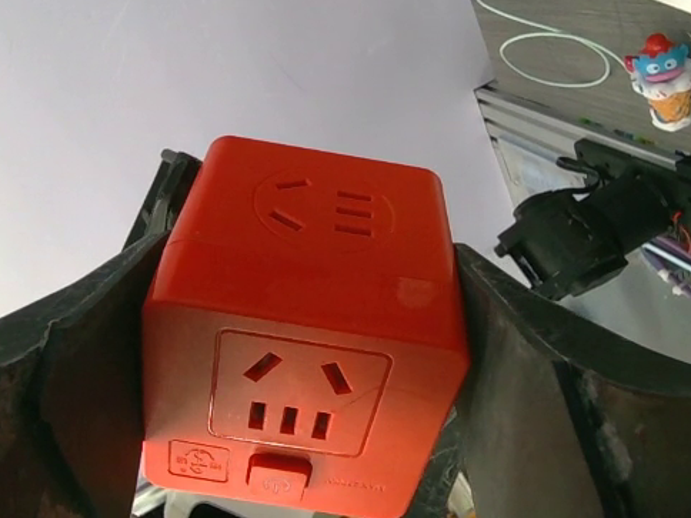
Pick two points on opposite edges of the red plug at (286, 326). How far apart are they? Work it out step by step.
Physical size ≈ 5.6 cm
Edges: (145, 304), (467, 355)
Apparent size = √((467 - 145)² + (355 - 304)²) = 326 px
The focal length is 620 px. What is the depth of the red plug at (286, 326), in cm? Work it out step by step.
Depth = focal length · physical size / apparent size = 620 · 5.6 / 326 = 10.7 cm
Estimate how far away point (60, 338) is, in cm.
8.4
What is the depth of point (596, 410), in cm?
6.4
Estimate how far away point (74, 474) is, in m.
0.09
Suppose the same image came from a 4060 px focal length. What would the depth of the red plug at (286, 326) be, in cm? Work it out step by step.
Depth = focal length · physical size / apparent size = 4060 · 5.6 / 326 = 69.7 cm
